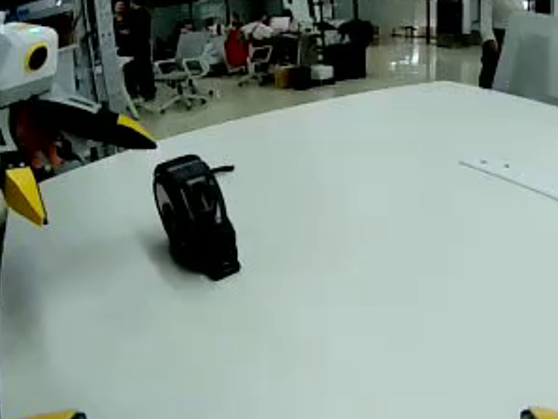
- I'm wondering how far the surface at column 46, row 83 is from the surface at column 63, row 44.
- Approximately 107.6 cm
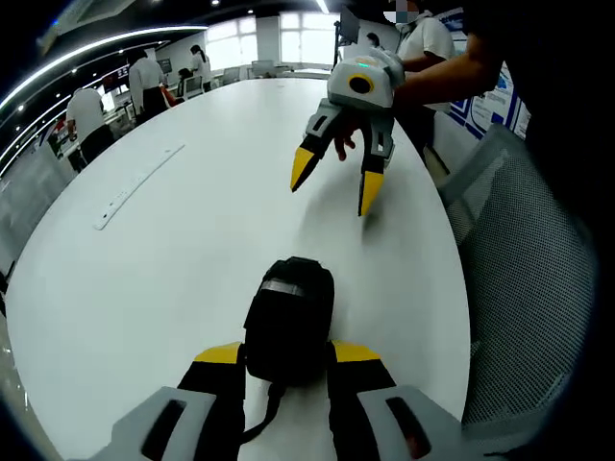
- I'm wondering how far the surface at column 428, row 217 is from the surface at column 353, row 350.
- Approximately 24.3 cm
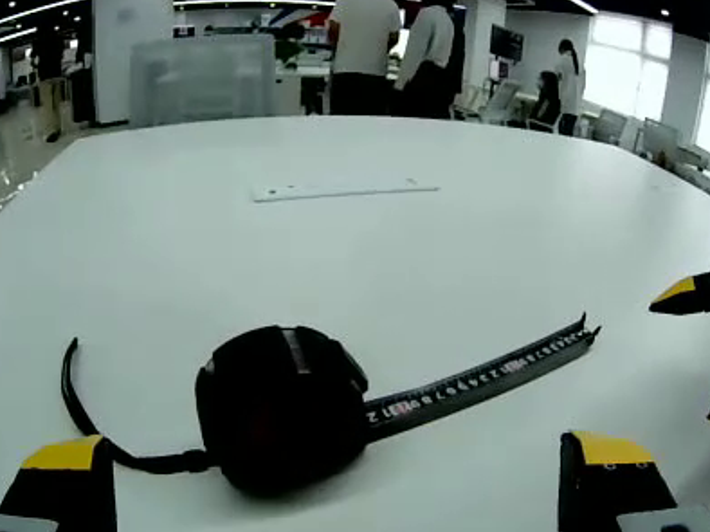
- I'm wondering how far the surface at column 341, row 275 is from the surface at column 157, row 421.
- Approximately 21.1 cm
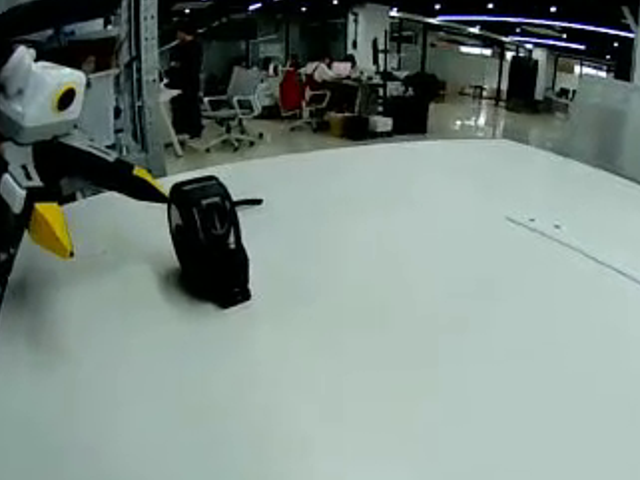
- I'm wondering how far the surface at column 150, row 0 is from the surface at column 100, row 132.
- Approximately 49.4 cm
